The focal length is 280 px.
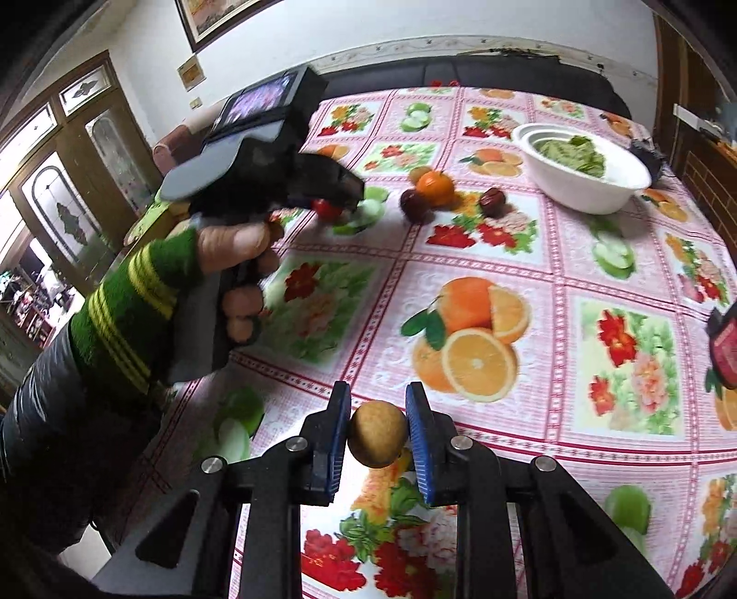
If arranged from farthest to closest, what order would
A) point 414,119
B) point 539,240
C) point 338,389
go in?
point 414,119, point 539,240, point 338,389

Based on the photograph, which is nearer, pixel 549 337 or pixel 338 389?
pixel 338 389

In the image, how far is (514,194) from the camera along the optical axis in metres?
0.242

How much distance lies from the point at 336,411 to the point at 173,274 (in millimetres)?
106

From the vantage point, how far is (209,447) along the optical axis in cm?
15.4

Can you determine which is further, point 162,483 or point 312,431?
point 162,483

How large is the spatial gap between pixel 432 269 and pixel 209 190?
159mm

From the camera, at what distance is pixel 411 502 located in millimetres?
118

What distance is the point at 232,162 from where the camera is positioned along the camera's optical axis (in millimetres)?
98

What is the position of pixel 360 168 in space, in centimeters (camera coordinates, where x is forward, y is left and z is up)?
(33.0, 2.0, 19.1)

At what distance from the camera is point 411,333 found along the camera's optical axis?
17.8cm

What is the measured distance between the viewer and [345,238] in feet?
0.821

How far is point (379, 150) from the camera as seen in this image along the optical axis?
1.154ft

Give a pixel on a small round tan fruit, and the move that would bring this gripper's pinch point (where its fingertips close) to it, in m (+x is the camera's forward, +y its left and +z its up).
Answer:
[378, 433], offset (-0.030, 0.000, -0.007)

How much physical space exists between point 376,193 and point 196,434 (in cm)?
28.3

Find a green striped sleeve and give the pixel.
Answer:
(134, 300)

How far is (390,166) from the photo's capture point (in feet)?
1.040

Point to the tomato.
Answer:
(327, 208)

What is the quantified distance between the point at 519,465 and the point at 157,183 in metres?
3.764

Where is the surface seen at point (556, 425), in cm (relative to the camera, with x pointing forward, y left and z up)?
(12.3, -9.8, -5.9)
